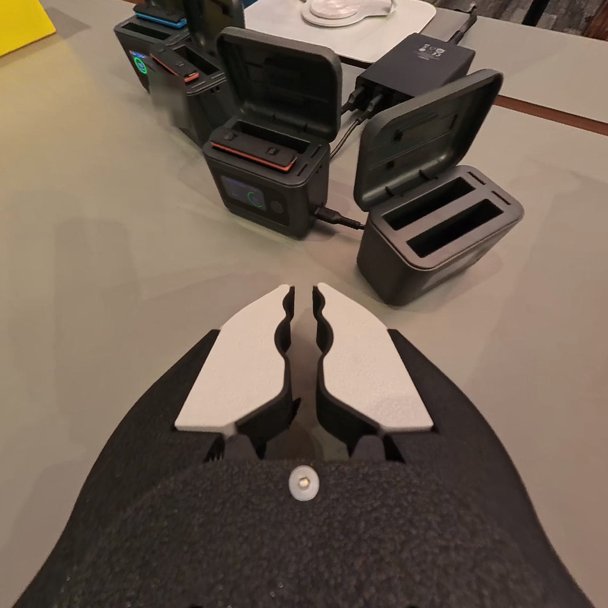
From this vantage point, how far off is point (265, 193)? 6.4 inches.
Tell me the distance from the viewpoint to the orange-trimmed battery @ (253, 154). 5.9 inches.
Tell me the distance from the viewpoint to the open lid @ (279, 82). 6.0 inches.
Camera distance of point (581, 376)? 5.7 inches.
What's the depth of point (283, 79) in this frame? 5.9 inches.
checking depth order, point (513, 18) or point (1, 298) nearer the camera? Point (1, 298).
